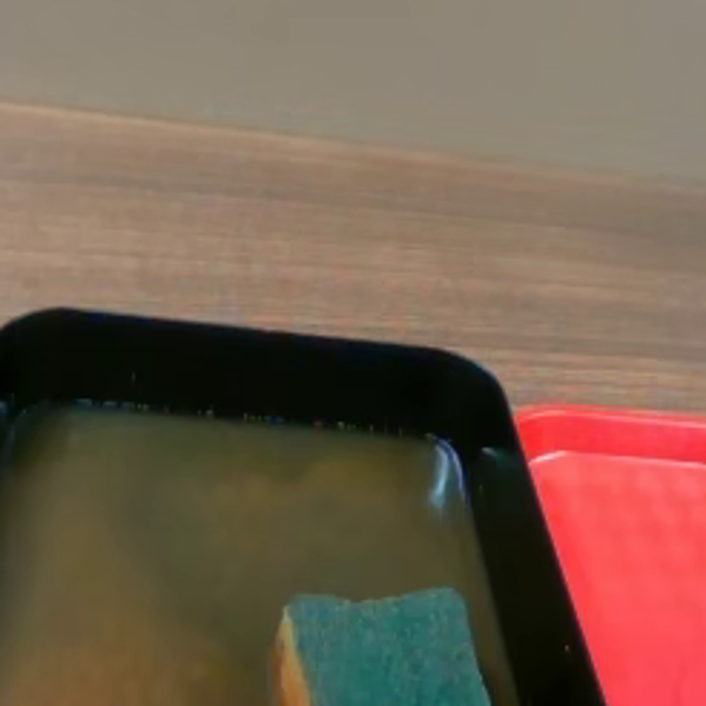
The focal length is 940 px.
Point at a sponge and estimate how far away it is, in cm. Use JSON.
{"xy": [377, 684], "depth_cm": 24.4}
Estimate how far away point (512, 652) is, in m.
0.290
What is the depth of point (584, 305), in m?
0.506
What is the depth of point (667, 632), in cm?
31.7
